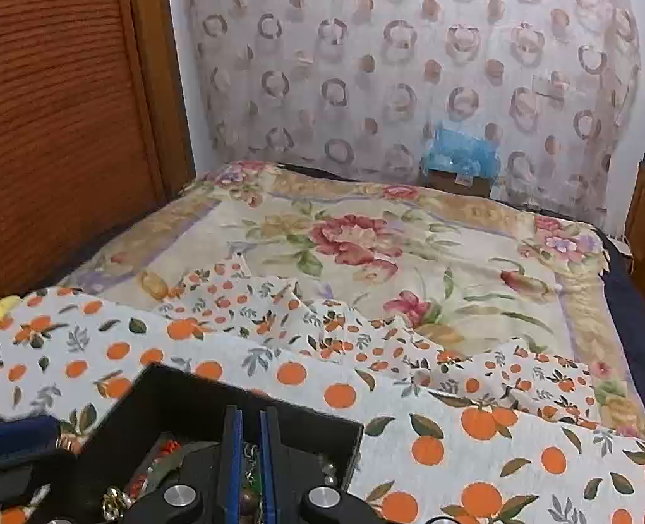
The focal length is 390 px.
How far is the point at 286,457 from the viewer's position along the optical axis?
0.09 m

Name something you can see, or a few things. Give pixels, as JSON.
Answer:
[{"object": "wooden beads", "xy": [249, 505]}]

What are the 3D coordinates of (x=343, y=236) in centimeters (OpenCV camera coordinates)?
(5.8, -6.8, 104.9)

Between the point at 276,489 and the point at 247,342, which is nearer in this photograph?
the point at 276,489

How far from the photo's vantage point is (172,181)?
1.36 m

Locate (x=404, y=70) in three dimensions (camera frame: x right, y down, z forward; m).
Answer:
(0.429, -0.933, 1.709)

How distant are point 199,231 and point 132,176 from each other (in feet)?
1.18

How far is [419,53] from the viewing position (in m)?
1.64

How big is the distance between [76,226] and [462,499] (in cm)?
109.4

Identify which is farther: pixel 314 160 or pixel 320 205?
pixel 314 160

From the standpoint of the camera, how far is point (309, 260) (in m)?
0.94

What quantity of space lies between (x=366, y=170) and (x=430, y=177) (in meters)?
0.39

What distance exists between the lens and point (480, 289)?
848 millimetres

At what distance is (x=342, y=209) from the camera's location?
3.925ft

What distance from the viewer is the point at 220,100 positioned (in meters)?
2.04

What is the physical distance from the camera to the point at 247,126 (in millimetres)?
2086

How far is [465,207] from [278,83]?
4.054 ft

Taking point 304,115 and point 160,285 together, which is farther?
point 304,115
